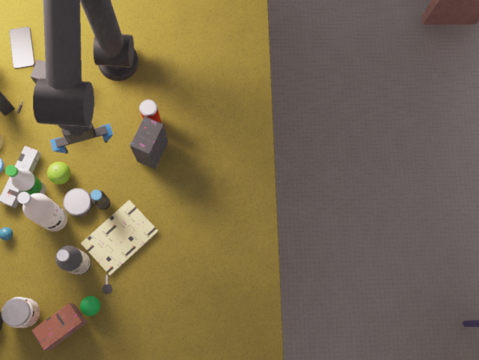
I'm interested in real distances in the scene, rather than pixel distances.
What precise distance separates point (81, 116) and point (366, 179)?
1.769m

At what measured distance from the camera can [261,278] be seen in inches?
70.09

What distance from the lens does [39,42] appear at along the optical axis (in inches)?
76.47

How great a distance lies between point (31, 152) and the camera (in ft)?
5.942

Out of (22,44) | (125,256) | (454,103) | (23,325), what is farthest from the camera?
(454,103)

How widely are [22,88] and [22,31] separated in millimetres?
195

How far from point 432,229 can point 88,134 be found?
180.8 cm

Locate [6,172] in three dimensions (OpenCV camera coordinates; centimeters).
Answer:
(-63.0, -2.1, 159.6)

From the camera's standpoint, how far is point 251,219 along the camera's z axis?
5.983ft

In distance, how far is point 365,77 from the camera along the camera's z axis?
2894mm

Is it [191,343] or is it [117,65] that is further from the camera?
[117,65]

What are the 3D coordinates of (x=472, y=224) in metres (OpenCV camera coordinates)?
(1.078, 0.206, 2.733)

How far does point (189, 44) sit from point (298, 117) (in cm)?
98.9

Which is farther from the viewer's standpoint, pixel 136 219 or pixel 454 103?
pixel 454 103

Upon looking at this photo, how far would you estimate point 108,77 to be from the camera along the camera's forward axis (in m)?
1.905

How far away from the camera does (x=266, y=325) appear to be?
1747mm

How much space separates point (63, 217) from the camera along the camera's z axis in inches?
69.03

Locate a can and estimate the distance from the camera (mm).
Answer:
(78, 202), 1781 mm
